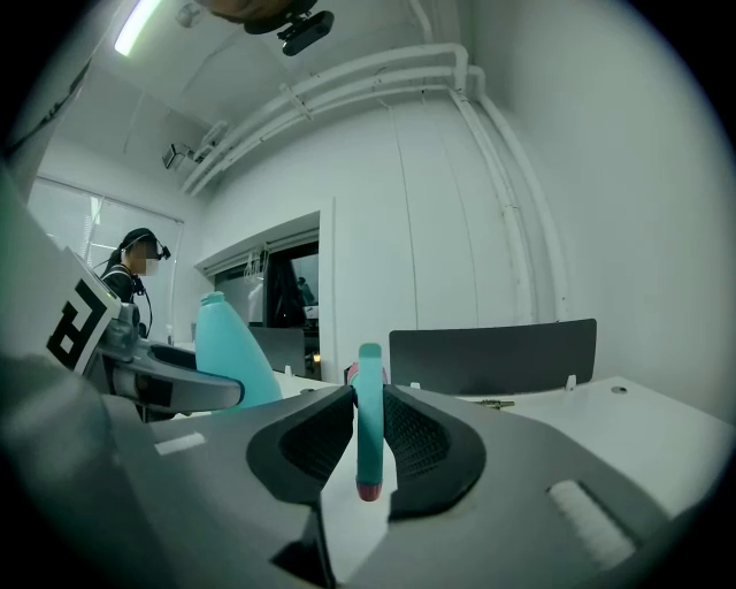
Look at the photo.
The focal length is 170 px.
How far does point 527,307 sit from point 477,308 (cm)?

approx. 22 cm

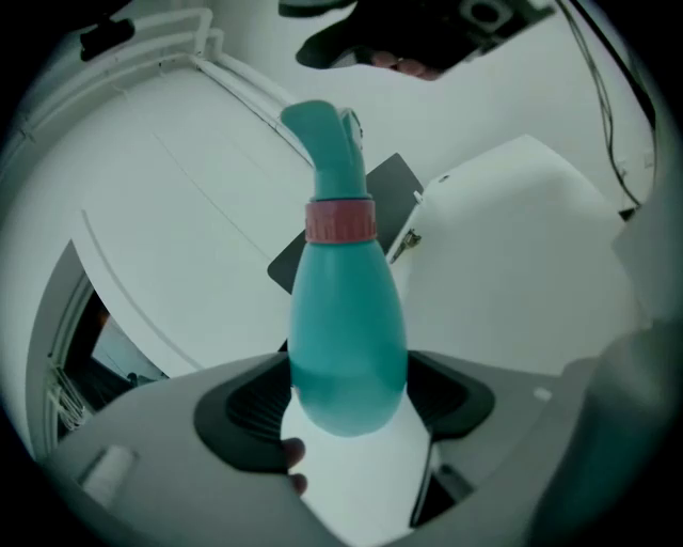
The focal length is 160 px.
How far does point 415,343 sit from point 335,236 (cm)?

approx. 27 cm

